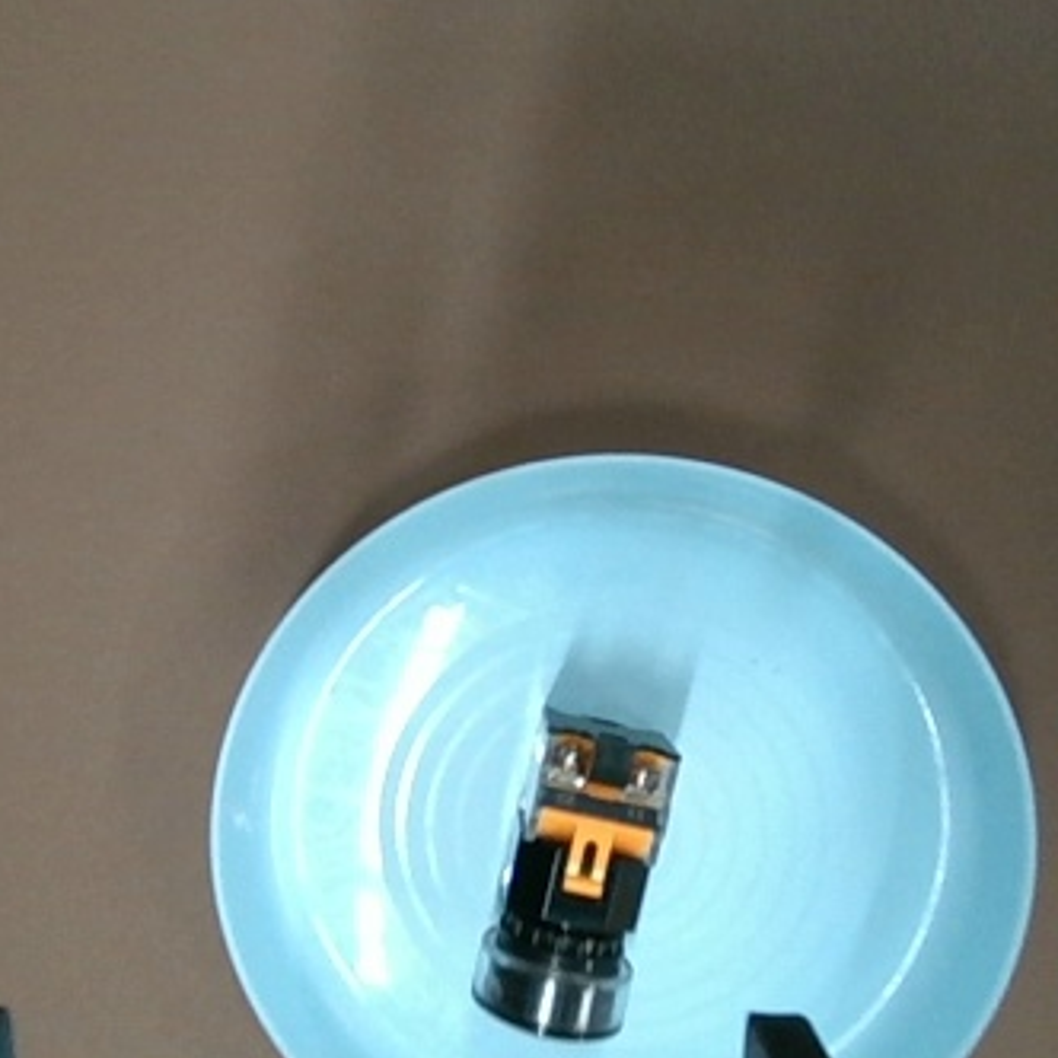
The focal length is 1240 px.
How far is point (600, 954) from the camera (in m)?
0.262
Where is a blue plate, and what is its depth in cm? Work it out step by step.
Position in the image: (849, 855)
Opposite edges: (263, 1017), (981, 651)
Size in pixels = √((981 - 263)² + (1017 - 651)²) = 806 px
Physical size ≈ 18.3 cm
Depth = focal length · physical size / size in pixels = 1240 · 18.3 / 806 = 28.2 cm
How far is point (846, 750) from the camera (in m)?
0.280
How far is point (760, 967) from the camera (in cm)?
29.3
